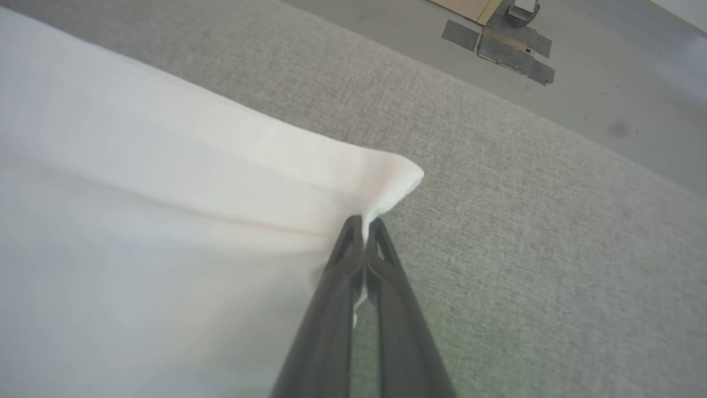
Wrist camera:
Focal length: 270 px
<question>Quick one: depth of the spot at pixel (399, 223) in meters? Leave out the unit.</question>
<answer>0.108</answer>
<question>Depth of the spot at pixel (627, 231) from the viewer in meters? Leave out the unit.</question>
<answer>0.125</answer>
<question>Find the depth of the spot at pixel (160, 24). Use meters. Leave out the unit.</question>
<answer>0.120</answer>
<question>Need depth of the spot at pixel (397, 146) from the camera. Use meters. Leave out the unit.</question>
<answer>0.118</answer>
<question>need distance the spot at pixel (634, 238) to the spot at pixel (160, 24)
Use meters. Leave out the unit.</question>
<answer>0.241</answer>
<question>Which is the far one, the spot at pixel (348, 41) or the spot at pixel (249, 89)?</question>
<answer>spot at pixel (348, 41)</answer>
<question>Camera distance of the spot at pixel (634, 238) in meters? Leave out the unit.</question>
<answer>0.124</answer>
